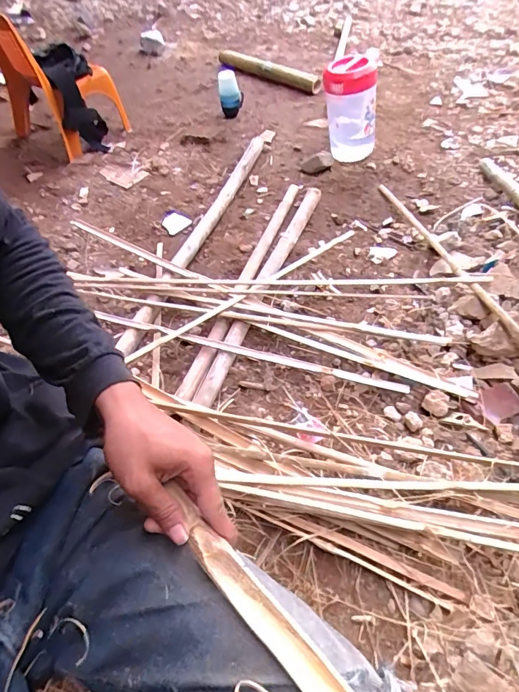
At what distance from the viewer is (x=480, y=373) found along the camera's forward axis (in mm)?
848

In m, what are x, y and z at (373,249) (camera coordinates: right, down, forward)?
(0.296, -0.252, 1.131)

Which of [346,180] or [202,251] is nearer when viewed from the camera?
[202,251]

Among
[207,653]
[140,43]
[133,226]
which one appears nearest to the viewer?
[207,653]

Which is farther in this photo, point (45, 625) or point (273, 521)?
point (273, 521)

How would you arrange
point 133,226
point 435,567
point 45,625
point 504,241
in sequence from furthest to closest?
point 133,226 → point 504,241 → point 435,567 → point 45,625

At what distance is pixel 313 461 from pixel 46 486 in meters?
0.44

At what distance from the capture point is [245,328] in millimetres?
965

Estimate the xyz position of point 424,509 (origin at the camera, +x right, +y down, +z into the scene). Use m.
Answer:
(0.251, 0.249, 0.662)

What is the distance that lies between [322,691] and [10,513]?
0.947 feet

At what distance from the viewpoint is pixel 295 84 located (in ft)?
6.10

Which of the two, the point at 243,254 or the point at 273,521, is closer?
the point at 273,521

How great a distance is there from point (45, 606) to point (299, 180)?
4.269ft

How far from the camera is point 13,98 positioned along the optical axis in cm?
163.0

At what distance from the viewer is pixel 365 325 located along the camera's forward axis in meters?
0.91

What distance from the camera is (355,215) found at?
4.168 feet

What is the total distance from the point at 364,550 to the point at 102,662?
0.43 metres

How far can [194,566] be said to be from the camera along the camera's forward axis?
366 mm

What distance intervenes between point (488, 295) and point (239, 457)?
614mm

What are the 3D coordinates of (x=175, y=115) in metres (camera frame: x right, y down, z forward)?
(-0.354, -0.975, 1.835)

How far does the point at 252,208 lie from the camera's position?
129.6 cm

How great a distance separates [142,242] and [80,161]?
1.930ft

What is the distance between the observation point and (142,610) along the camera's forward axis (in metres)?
0.36
